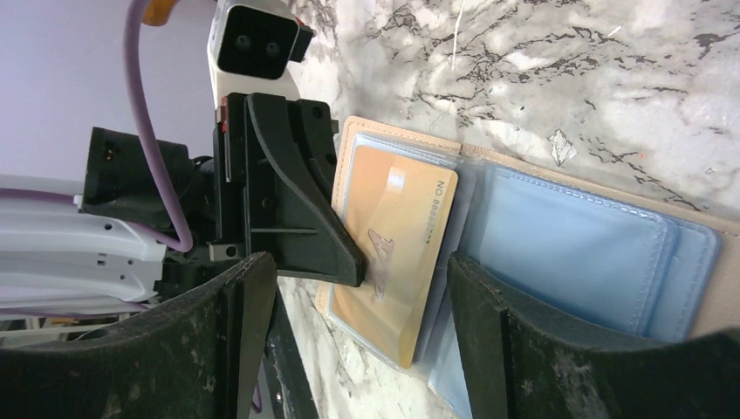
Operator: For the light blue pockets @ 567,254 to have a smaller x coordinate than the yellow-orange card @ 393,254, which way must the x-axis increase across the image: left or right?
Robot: Left
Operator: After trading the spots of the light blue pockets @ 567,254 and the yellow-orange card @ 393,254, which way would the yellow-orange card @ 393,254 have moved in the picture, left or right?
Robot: Right
